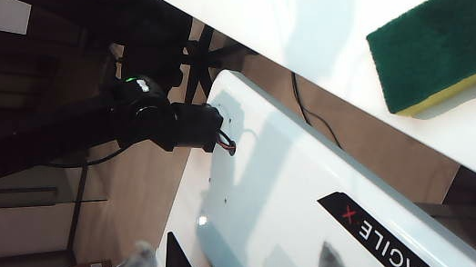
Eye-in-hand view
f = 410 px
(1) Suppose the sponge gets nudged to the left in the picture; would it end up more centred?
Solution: Yes.
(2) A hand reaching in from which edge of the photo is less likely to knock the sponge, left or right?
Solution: Left.
